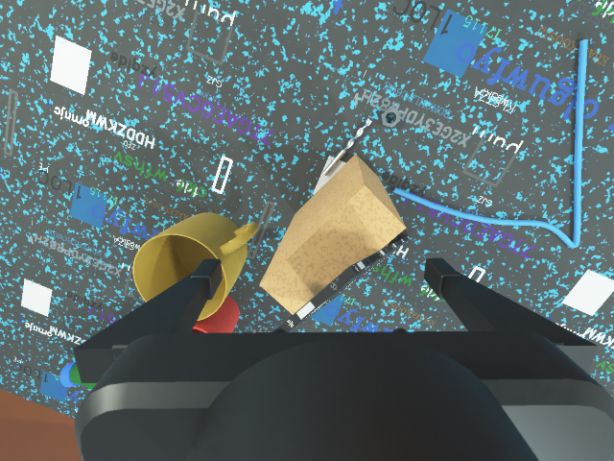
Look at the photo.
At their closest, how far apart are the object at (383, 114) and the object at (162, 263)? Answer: Roughly 15.9 cm.
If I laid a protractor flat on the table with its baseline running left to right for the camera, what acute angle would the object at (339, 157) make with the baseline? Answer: Roughly 51 deg.
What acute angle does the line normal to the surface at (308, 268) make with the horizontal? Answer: Roughly 90 deg.
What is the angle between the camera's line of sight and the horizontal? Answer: Roughly 70 deg.
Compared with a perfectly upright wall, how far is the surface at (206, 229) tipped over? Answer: Roughly 2 deg.
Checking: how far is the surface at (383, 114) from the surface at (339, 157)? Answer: Roughly 5.8 cm.
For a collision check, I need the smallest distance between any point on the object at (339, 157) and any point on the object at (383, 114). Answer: Roughly 1.0 cm.
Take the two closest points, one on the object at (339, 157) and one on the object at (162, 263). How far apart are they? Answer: Roughly 8.7 cm.
